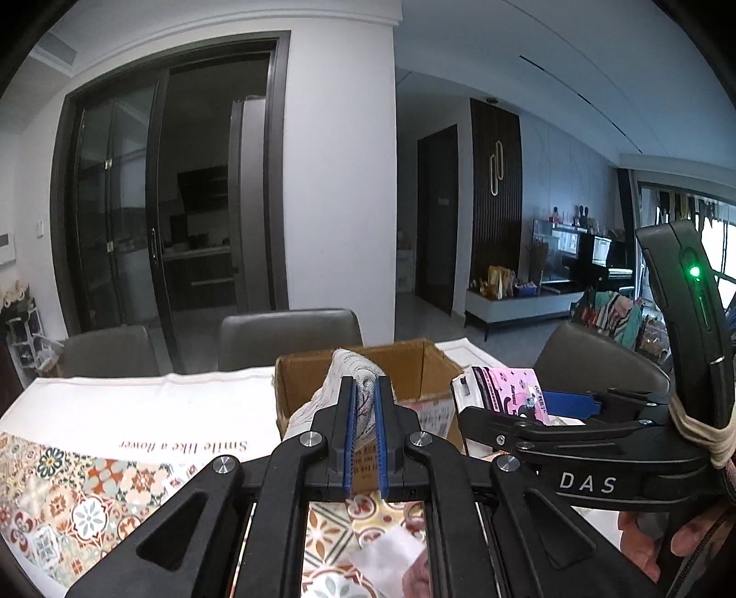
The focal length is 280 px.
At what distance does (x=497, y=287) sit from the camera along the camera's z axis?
2.296m

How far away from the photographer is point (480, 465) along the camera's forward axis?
0.234 ft

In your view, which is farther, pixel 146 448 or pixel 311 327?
pixel 311 327

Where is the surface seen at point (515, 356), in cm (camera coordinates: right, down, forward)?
(125.6, 35.8, 209.4)

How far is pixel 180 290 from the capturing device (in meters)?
2.907

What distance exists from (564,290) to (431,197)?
1.901 m

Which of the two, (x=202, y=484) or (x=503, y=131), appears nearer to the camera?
(x=202, y=484)

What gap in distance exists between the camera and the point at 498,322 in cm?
235.1

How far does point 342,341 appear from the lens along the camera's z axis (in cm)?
70.2

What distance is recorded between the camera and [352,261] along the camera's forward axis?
4.759 feet

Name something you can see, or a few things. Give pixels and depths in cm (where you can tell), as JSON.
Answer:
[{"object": "rolled grey cloth", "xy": [354, 368], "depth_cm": 13.1}, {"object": "white tissue", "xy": [387, 561]}, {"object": "open cardboard box", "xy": [423, 368], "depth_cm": 45.0}]

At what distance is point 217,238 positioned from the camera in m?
3.089

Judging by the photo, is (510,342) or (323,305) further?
(510,342)

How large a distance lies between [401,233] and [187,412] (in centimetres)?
361.8

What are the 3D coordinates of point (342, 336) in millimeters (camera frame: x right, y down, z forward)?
(-55, 58, 703)

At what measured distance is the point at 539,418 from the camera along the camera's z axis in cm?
15.1

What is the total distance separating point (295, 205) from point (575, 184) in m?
3.495
